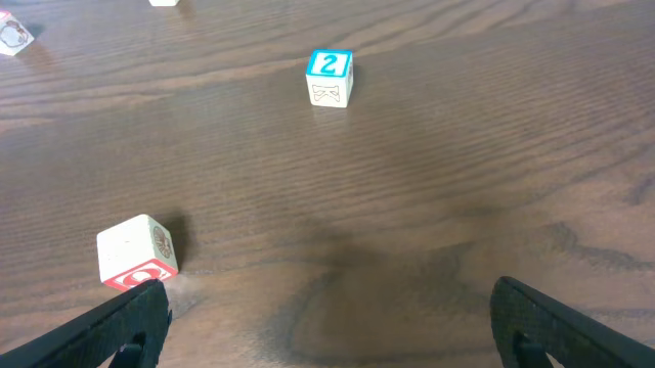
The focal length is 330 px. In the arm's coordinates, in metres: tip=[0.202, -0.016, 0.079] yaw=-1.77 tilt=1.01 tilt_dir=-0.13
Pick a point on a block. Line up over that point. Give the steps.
Block: at (137, 260)
Spot straight below the gripper: (344, 345)
Gap right in the image ≈ -0.109 m
Gap up in the image ≈ 0.038 m
Image right, in the arm's axes = (cos(yaw), sin(yaw)) = (cos(-1.77), sin(-1.77)) = (-0.198, -0.980)
Image up, in the arm's axes = (-sin(yaw), cos(yaw)) = (0.980, -0.198)
Move = gap right · image right + gap up · image up = -0.109 · (-0.198, -0.980) + 0.038 · (0.980, -0.198) = (0.059, 0.099) m
Goal = tip + move = (0.202, -0.016) + (0.059, 0.099) = (0.261, 0.083) m
Length of the move = √(0.059² + 0.099²) = 0.115 m
Lined up already (within 0.02 m)? 0.115 ≥ 0.02, so no
